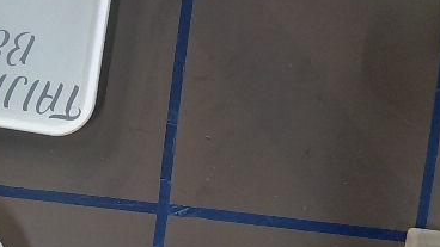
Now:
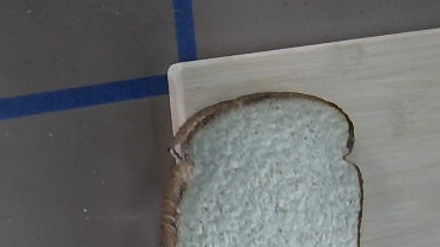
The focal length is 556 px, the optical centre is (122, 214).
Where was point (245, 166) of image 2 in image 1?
out of view
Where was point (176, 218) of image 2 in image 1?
out of view
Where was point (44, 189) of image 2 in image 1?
out of view
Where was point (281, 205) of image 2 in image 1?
out of view
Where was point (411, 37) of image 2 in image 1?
out of view
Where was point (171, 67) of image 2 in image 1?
[411, 229]
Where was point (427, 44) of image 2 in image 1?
out of view
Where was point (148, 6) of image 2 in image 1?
[407, 195]
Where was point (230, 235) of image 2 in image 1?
out of view
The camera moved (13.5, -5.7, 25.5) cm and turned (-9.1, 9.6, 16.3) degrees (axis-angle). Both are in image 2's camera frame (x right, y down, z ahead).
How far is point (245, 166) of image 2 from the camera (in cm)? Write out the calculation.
In image 1: out of view, so can't triangulate
Estimated depth ≈ 28.1 cm
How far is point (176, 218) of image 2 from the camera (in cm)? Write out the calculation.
In image 1: out of view, so can't triangulate
Estimated depth ≈ 27.5 cm
